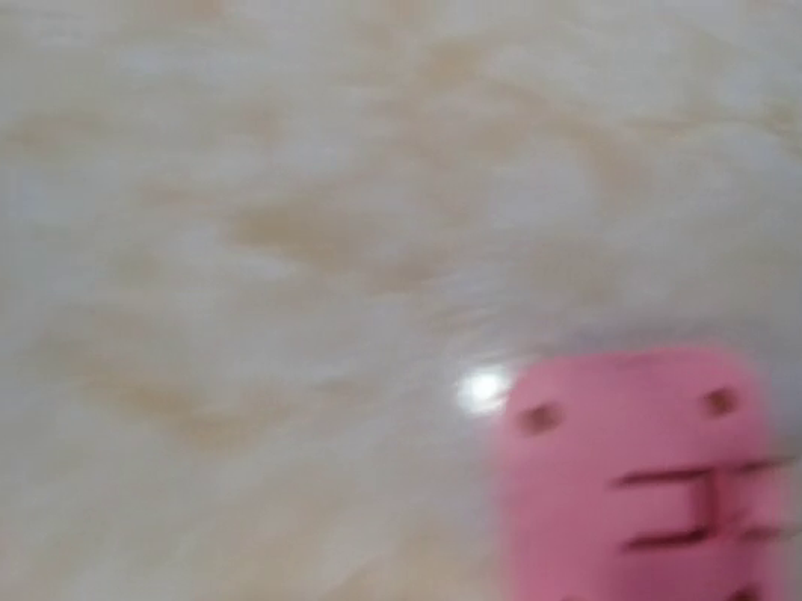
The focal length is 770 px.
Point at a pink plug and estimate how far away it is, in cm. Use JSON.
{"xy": [644, 482], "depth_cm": 14.9}
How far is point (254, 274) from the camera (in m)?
0.189
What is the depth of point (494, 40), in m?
0.188
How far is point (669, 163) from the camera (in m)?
0.175
